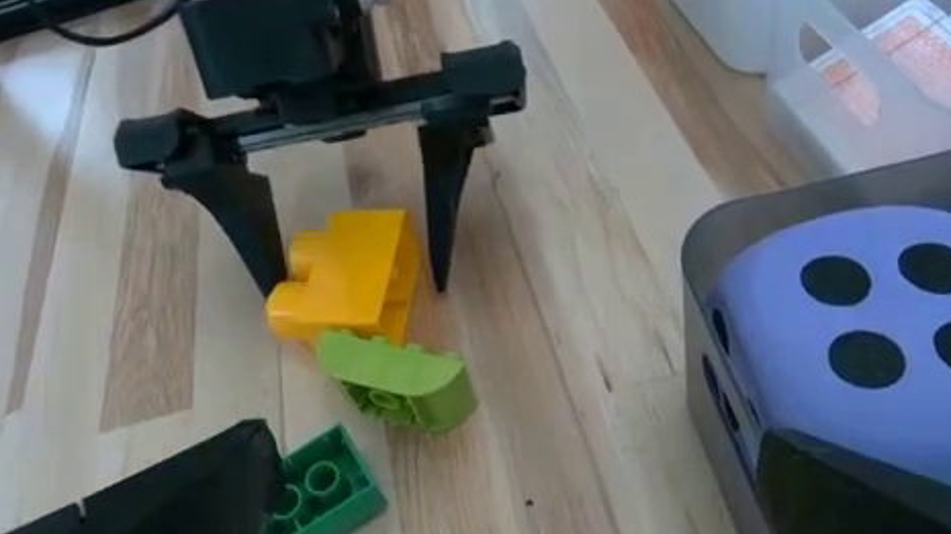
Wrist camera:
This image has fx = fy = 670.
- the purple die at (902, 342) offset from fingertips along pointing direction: 6.3 cm
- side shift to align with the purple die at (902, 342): right by 10.3 cm
